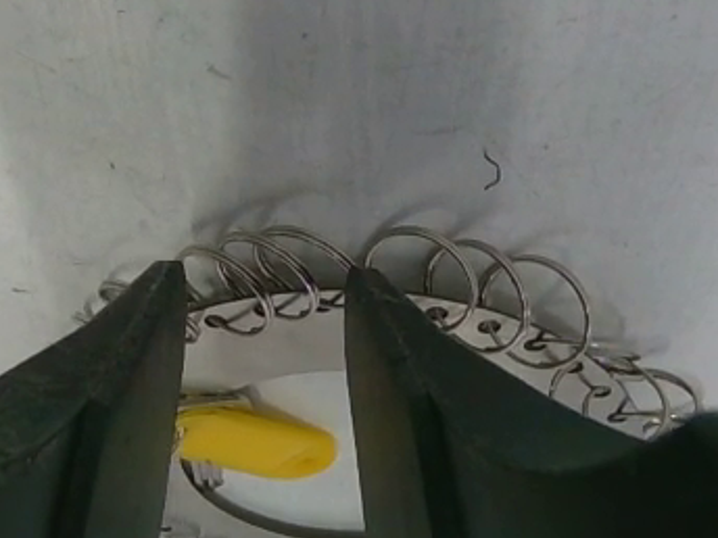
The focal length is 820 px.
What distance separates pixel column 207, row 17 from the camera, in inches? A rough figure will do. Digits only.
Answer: 5
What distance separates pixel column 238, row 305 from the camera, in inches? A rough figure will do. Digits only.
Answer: 6
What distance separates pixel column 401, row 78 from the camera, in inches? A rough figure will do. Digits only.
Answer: 5
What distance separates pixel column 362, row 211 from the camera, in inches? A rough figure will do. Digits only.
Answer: 6
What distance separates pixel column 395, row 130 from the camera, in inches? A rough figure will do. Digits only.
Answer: 5
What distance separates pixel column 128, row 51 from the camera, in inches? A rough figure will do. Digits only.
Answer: 5
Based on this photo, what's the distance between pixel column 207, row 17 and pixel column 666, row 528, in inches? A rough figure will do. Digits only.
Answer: 4
